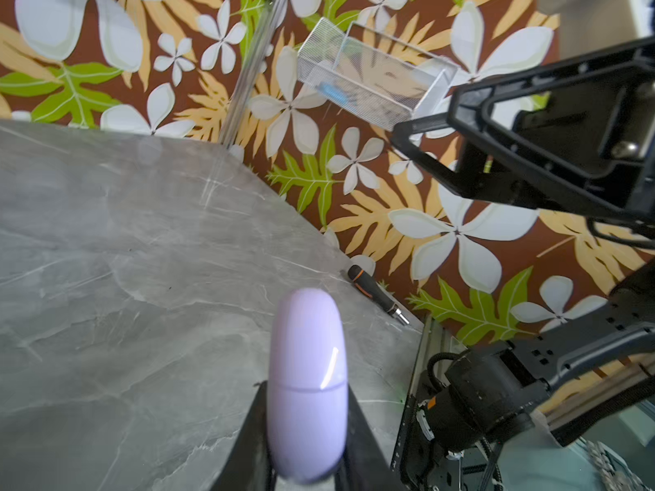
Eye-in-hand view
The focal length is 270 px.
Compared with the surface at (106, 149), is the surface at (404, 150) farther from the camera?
No
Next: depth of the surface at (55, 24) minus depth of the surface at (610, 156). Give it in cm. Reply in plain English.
Measured from the camera, the surface at (55, 24) sits behind the surface at (610, 156) by 26.3 centimetres.
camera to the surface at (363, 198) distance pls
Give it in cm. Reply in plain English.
Judging by eye, the surface at (363, 198) is 69.9 centimetres from the camera.
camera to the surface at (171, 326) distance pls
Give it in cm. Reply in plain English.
From the viewpoint of this photo, the surface at (171, 326) is 29.8 centimetres away.
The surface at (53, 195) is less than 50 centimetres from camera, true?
Yes
